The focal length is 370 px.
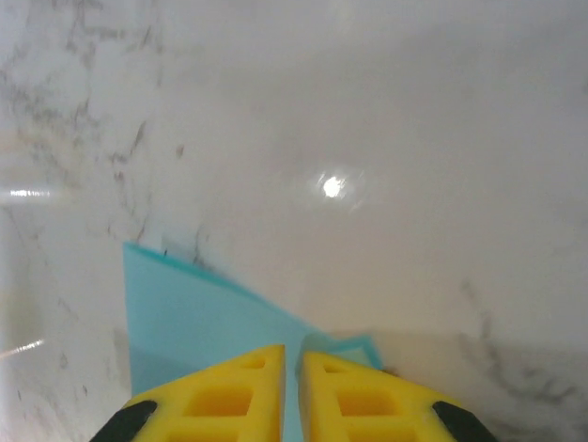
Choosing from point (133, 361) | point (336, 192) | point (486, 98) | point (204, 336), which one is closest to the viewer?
point (486, 98)

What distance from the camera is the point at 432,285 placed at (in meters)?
0.07

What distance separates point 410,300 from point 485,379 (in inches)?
0.75

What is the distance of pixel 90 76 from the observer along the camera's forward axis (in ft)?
0.45

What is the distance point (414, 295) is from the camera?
0.07m

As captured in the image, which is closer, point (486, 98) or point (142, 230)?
point (486, 98)

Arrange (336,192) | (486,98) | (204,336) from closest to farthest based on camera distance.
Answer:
(486,98) < (336,192) < (204,336)

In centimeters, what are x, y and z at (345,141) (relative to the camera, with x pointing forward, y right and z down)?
(7.8, 1.1, -1.7)

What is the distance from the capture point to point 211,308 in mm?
114

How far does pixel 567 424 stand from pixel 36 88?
220 mm

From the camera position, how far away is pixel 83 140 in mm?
150

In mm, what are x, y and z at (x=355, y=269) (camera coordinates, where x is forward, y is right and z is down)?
(81, 13, 11)

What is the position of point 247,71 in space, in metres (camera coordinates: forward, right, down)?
(0.091, -0.011, -0.037)

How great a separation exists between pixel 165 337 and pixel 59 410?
0.15 m

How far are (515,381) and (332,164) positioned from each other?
5.3 cm

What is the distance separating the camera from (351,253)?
0.08 metres

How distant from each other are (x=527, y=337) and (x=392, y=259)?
2.7cm

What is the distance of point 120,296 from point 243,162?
0.302 ft

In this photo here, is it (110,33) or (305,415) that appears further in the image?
(110,33)

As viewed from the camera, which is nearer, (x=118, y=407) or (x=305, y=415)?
(x=305, y=415)

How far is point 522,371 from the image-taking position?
6.3 centimetres

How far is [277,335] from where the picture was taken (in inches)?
3.87

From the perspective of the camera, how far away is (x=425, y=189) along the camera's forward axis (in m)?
0.07
